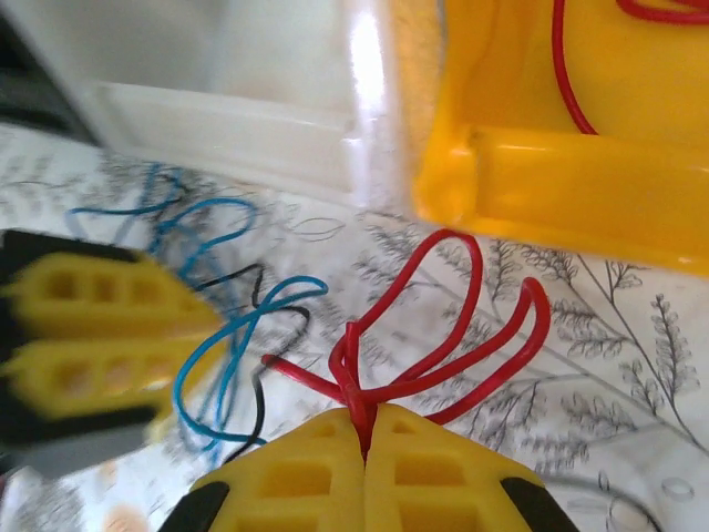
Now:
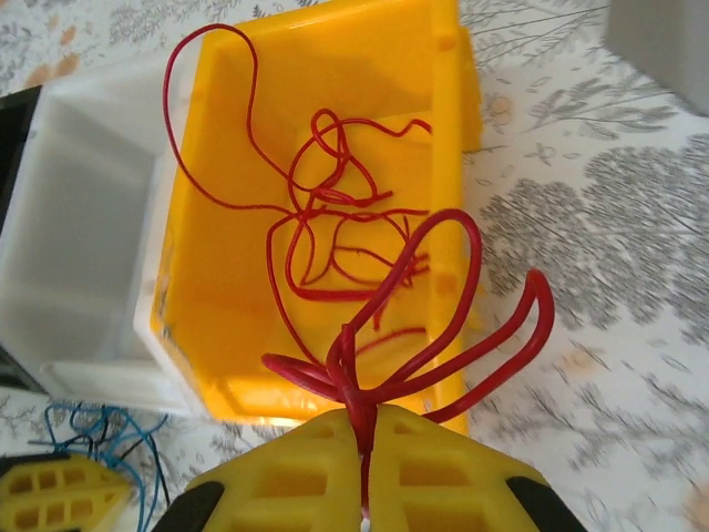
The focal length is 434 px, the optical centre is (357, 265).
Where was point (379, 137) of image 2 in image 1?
out of view
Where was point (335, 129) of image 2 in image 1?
out of view
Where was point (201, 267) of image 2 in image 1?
out of view
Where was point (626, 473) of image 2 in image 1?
out of view
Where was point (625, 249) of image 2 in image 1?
out of view
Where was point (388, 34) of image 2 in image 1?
out of view
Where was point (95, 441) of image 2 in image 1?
[168, 234]
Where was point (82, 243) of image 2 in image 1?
out of view
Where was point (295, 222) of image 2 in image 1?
out of view
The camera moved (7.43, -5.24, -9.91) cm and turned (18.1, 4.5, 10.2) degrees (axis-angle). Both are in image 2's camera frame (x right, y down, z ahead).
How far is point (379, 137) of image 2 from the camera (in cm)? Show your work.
Match in image 1: out of view, so can't triangulate
Depth by eye: about 24.0 cm
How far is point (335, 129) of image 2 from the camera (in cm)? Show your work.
Match in image 1: out of view, so can't triangulate
Depth by eye: about 24.2 cm
